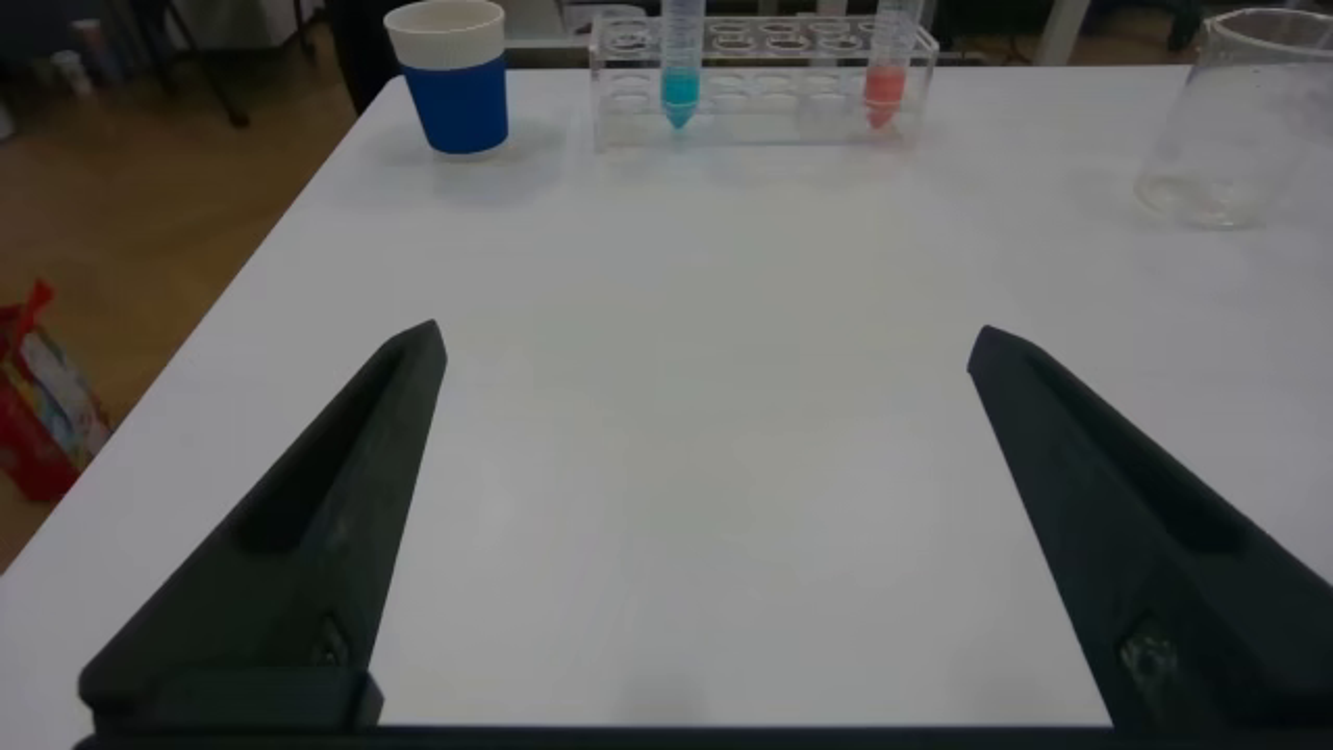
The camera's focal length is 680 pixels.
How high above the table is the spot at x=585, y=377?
About 0 mm
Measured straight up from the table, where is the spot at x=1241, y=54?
About 99 mm
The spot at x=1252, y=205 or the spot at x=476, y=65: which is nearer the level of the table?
The spot at x=1252, y=205
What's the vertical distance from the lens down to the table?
About 225 mm
